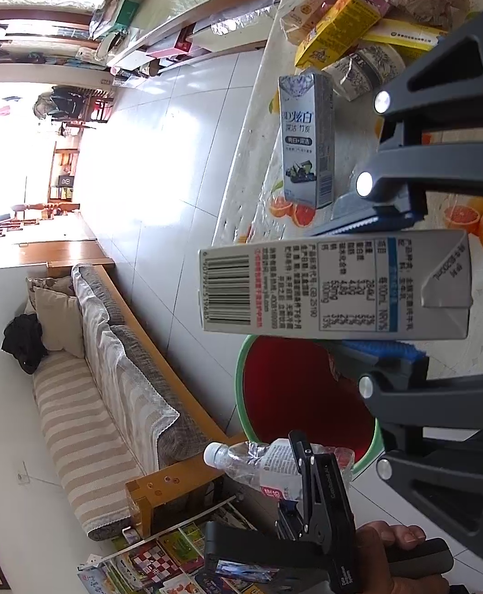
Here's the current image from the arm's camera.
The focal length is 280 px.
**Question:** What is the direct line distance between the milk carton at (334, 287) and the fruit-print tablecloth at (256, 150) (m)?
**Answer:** 0.356 m

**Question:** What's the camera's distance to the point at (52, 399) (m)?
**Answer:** 1.421 m

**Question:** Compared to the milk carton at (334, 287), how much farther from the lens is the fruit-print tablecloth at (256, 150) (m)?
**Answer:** 0.285 m

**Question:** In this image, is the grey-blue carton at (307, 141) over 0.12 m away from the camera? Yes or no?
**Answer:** Yes

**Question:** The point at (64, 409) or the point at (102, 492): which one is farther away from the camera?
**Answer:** The point at (64, 409)

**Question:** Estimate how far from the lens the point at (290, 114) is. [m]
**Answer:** 0.243 m

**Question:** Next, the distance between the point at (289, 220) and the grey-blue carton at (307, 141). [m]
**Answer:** 0.118 m

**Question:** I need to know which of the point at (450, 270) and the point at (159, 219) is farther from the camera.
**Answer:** The point at (159, 219)

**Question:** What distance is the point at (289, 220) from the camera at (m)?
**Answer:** 0.351 m

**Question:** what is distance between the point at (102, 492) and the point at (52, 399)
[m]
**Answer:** 0.715 m

